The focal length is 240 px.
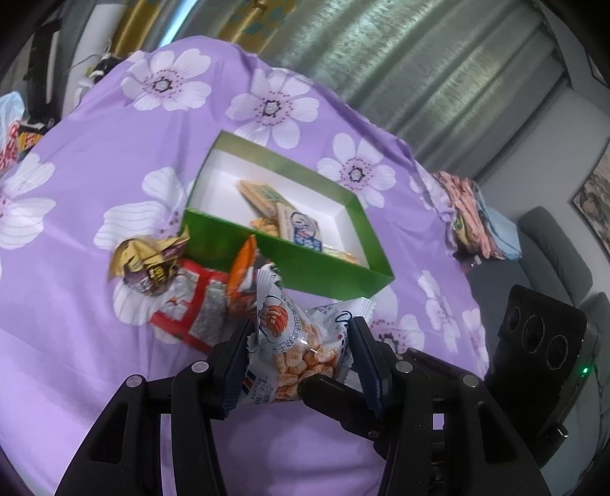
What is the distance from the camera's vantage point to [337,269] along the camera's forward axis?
0.260 meters

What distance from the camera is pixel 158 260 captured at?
0.164 metres

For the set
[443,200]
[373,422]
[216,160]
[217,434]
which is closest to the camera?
[373,422]

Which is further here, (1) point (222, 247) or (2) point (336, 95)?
(2) point (336, 95)

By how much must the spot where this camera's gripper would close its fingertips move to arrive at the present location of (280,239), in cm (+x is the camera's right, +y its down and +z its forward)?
(-2.0, -5.4, 8.3)

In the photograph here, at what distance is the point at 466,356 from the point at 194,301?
0.650 m

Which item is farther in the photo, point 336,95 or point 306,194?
point 336,95

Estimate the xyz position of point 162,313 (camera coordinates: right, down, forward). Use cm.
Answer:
(-11.7, 4.4, 16.7)

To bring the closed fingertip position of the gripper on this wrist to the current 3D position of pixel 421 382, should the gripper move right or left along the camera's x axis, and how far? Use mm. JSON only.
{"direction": "right", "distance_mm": 40}

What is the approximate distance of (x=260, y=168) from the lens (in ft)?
1.154

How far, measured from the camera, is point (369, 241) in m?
0.359

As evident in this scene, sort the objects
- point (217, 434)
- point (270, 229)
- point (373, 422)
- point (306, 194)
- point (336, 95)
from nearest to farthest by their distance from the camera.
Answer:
1. point (373, 422)
2. point (217, 434)
3. point (270, 229)
4. point (306, 194)
5. point (336, 95)

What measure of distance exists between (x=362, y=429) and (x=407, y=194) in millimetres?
698

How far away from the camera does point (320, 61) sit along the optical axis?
0.718 meters

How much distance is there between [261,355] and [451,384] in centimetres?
7.9

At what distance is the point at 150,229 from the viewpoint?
20.8 cm

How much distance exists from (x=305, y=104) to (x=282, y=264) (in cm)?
47.5

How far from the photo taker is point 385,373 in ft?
0.230

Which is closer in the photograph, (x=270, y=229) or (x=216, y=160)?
(x=270, y=229)

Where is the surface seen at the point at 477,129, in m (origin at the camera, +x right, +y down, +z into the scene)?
(1.017, -0.765, 0.926)

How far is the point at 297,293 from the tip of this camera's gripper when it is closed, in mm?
153

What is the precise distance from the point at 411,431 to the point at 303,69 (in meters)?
1.084

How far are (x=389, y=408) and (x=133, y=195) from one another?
0.980 ft

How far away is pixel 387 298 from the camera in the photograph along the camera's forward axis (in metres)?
0.391

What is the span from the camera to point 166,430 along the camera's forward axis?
11.2 centimetres

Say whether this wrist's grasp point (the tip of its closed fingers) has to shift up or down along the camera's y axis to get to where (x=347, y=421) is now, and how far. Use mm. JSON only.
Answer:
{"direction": "down", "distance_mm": 30}

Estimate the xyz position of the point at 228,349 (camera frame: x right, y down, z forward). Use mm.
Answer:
(-29, 35, 85)
